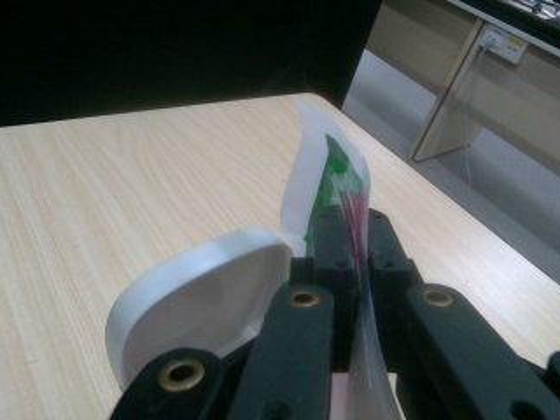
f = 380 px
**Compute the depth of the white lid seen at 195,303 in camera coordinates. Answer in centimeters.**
13.3

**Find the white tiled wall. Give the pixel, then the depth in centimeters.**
not in frame

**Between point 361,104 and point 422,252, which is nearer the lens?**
point 422,252

